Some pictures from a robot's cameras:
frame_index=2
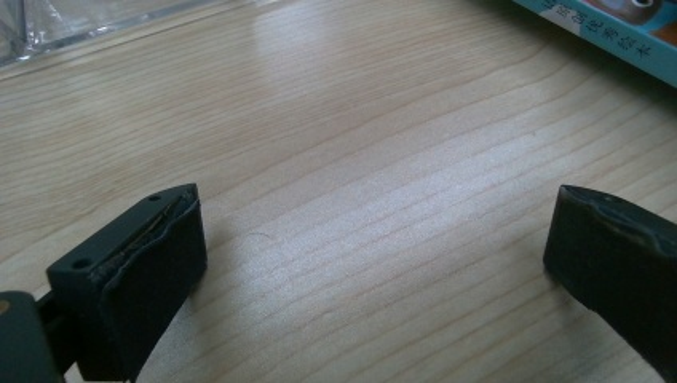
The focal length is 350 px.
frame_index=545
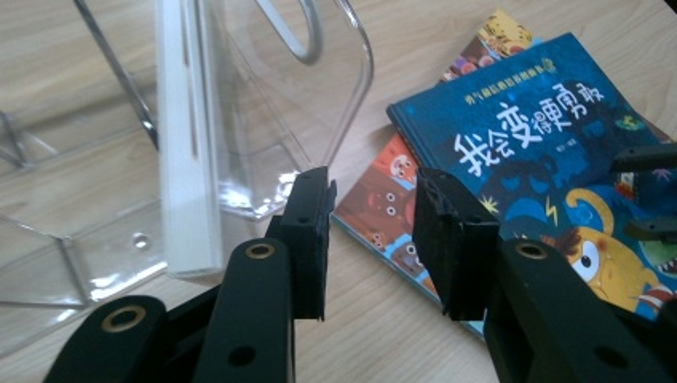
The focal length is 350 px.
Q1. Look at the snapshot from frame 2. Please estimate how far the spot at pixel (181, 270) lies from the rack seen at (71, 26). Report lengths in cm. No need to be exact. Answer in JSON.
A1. {"value_cm": 12}

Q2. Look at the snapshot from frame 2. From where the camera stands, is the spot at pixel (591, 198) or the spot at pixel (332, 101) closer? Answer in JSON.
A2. {"value": "spot at pixel (591, 198)"}

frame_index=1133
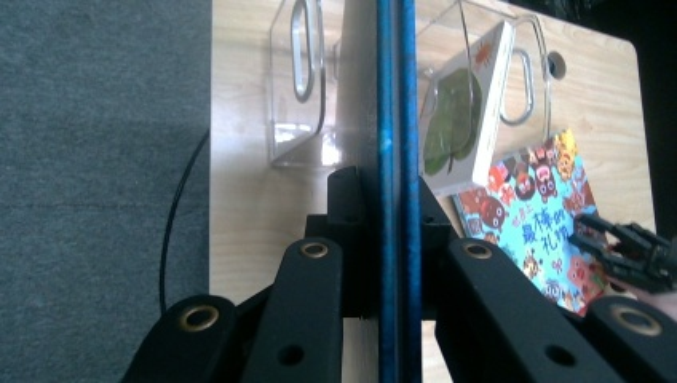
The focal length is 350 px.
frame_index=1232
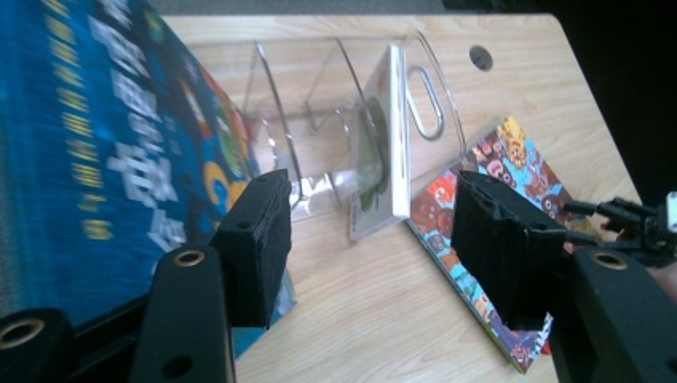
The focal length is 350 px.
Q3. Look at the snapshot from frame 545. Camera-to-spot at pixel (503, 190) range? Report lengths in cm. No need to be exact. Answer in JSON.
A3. {"value_cm": 25}

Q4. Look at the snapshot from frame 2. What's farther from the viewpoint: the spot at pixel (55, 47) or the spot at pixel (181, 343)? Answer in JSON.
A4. {"value": "spot at pixel (55, 47)"}

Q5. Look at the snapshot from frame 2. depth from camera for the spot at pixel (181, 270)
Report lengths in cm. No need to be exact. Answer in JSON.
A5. {"value_cm": 7}

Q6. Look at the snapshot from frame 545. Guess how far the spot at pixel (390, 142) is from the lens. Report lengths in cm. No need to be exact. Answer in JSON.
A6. {"value_cm": 26}

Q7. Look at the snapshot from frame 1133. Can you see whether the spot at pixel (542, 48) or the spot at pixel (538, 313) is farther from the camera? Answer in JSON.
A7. {"value": "spot at pixel (542, 48)"}

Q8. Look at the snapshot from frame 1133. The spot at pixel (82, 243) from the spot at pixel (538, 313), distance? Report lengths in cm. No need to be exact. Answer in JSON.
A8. {"value_cm": 101}

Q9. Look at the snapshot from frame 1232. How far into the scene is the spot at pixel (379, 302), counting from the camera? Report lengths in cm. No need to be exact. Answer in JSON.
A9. {"value_cm": 41}

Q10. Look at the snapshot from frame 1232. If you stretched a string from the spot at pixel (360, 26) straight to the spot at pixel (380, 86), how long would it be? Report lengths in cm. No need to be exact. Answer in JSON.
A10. {"value_cm": 21}

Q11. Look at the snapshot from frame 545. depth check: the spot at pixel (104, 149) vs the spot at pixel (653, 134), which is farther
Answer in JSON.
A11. {"value": "spot at pixel (653, 134)"}

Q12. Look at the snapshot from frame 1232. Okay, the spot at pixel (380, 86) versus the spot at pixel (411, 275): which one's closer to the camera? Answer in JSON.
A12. {"value": "spot at pixel (380, 86)"}

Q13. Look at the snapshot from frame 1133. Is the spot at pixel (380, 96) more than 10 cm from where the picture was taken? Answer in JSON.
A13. {"value": false}

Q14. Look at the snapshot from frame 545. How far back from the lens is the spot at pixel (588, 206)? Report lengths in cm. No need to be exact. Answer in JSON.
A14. {"value_cm": 26}

